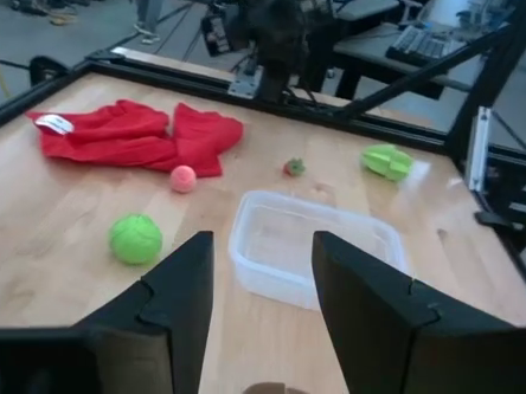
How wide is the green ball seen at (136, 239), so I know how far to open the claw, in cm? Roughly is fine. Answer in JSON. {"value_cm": 5}
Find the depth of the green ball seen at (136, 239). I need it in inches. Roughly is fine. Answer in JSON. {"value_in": 15}
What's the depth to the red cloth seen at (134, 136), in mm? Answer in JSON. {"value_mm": 546}
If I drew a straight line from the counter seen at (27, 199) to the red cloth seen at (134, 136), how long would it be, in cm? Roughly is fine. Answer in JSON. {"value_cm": 17}
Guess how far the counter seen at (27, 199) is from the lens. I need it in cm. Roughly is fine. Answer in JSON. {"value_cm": 44}
